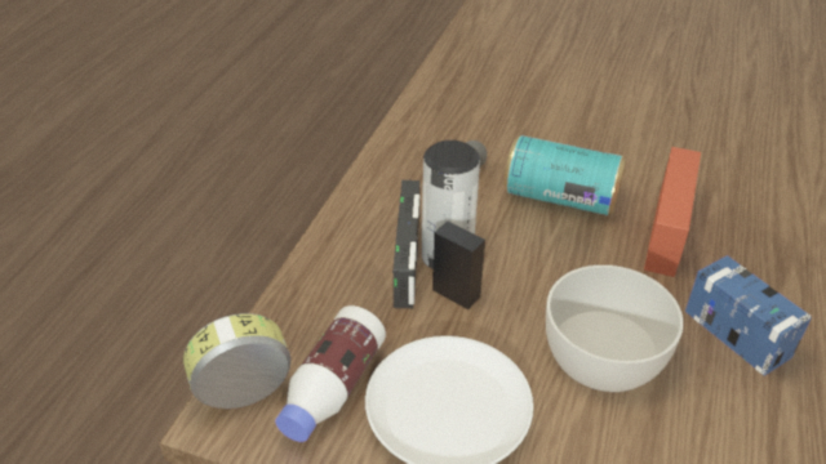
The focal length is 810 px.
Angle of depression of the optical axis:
41°
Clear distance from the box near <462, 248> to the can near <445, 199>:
0.005 m
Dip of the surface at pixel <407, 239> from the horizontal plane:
0°
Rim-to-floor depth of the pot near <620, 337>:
0.050 m
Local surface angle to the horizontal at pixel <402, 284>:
90°
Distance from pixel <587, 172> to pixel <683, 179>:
0.097 m
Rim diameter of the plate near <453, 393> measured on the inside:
0.138 m
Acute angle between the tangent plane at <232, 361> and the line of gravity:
0°
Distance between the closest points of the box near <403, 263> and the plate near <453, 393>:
0.053 m
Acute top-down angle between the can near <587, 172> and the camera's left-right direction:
20°
